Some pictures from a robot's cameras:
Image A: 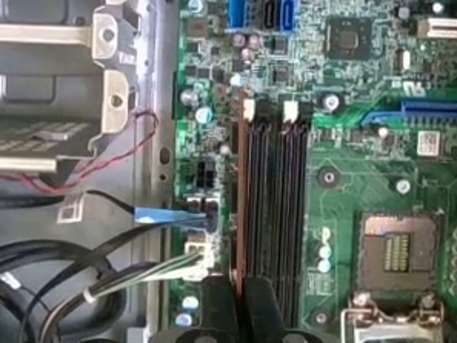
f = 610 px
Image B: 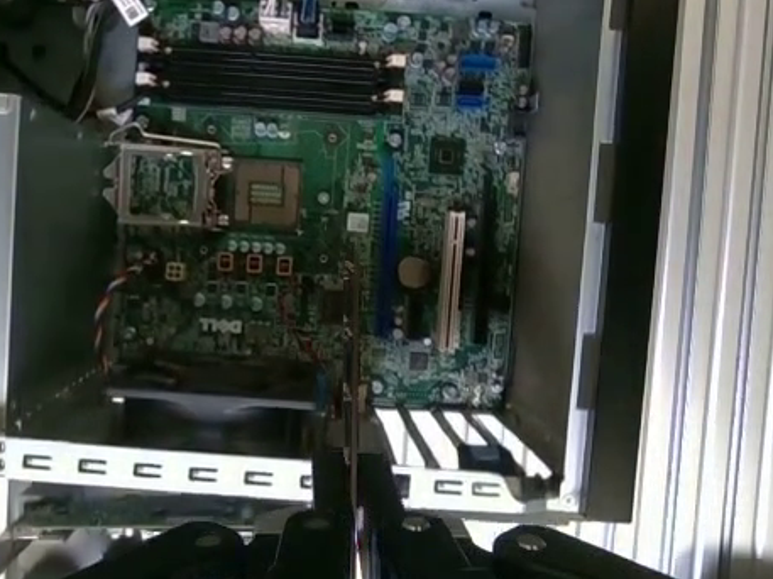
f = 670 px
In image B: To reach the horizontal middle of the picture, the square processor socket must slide right.
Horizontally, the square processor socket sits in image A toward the right.
